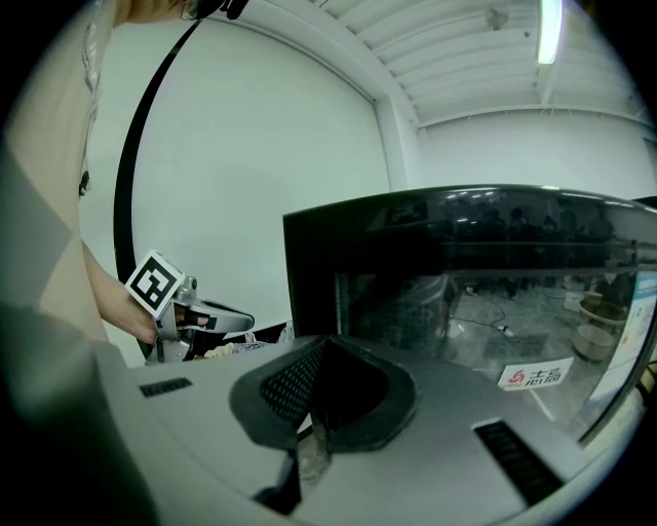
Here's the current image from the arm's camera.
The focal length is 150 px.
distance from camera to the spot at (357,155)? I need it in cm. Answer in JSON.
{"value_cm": 104.5}

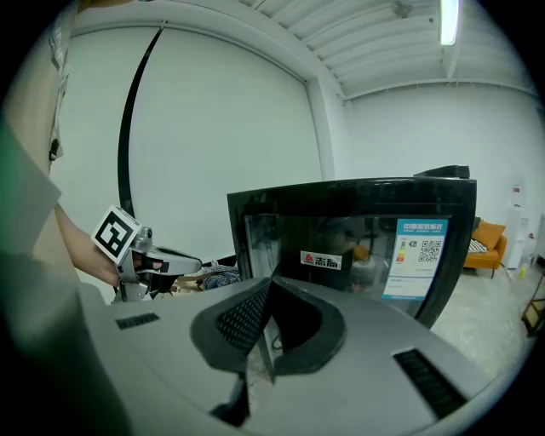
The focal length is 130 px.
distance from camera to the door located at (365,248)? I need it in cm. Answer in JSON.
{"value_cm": 13.1}

